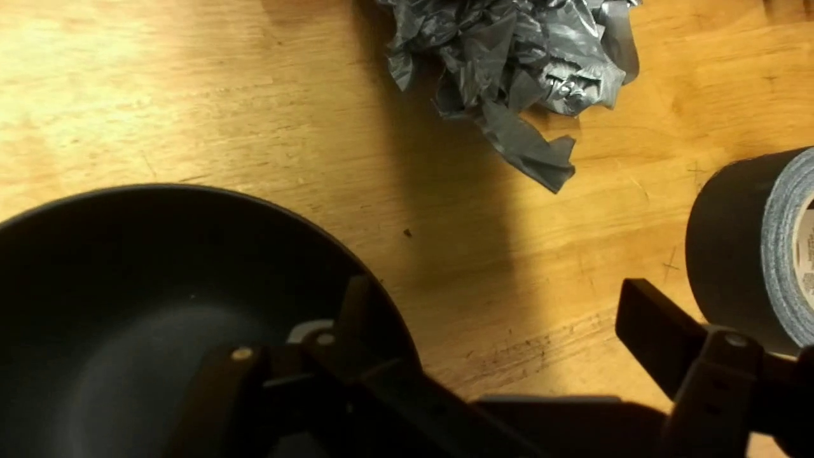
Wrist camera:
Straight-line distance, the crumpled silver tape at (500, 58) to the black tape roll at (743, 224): 18.1 centimeters.
